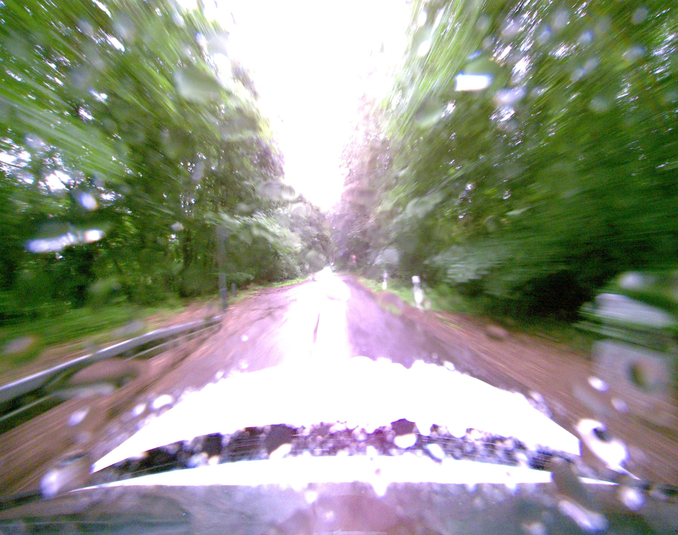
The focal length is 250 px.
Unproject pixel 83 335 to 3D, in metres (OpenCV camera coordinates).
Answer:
(-6.40, 1.67, 6.23)

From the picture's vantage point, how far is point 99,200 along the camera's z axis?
9138 mm

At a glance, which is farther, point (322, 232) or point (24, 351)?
point (322, 232)

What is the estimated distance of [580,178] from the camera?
412 centimetres

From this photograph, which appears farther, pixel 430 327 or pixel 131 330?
pixel 131 330

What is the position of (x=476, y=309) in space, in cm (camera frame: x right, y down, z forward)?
(407, 133, 776)

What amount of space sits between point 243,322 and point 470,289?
10.4m

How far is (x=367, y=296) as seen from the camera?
13.5 m

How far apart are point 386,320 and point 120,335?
649 centimetres

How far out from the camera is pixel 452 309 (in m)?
8.89

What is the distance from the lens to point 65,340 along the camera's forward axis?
5.88 meters

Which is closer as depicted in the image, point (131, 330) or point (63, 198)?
point (131, 330)

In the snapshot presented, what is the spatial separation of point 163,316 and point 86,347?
11.8 ft

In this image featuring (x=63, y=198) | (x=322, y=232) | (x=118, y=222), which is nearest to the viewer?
(x=63, y=198)

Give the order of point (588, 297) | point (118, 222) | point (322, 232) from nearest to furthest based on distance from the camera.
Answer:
1. point (588, 297)
2. point (118, 222)
3. point (322, 232)

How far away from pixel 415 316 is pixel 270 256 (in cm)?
2350

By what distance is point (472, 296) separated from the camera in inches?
408

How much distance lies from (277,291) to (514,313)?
566 inches

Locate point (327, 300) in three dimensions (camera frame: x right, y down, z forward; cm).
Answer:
(-76, 159, 1175)

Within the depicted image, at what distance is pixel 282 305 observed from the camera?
10665mm

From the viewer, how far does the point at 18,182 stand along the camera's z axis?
4.07m

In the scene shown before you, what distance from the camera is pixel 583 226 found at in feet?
18.9

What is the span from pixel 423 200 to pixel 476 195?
1.83m
